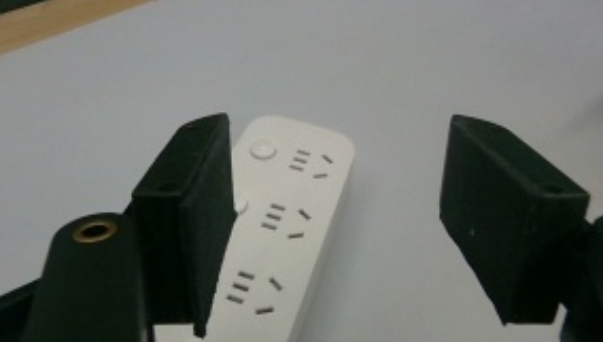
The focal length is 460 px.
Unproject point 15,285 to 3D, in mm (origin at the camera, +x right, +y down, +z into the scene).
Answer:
(-148, 60, 240)

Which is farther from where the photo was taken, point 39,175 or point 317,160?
point 39,175

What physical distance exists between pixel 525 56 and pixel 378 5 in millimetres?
147

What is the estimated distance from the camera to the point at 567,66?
1.302 feet

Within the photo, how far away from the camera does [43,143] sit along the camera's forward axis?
0.312m

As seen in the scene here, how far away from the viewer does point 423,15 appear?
1.473ft

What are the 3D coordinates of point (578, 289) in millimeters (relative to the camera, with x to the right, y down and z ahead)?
(46, 20, 75)

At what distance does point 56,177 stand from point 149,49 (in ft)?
0.486

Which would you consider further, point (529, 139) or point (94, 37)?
point (94, 37)

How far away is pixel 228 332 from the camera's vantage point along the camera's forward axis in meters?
0.195

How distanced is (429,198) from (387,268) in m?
0.061

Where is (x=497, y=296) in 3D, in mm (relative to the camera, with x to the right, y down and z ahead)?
(37, 24, 87)

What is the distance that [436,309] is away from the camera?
0.238 m

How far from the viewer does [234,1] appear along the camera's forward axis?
45.3 cm

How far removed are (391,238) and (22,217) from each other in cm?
21.6

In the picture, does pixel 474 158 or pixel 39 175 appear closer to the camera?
pixel 474 158

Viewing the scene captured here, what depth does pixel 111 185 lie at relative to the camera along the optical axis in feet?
0.943

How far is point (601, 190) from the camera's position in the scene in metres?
0.300

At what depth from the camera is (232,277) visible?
8.38 inches

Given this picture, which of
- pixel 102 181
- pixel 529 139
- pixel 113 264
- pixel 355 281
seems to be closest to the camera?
pixel 113 264

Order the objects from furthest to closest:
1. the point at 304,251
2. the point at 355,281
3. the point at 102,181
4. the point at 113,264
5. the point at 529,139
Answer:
the point at 529,139, the point at 102,181, the point at 355,281, the point at 304,251, the point at 113,264

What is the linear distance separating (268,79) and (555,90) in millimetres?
235

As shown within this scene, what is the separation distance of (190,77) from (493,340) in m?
0.280
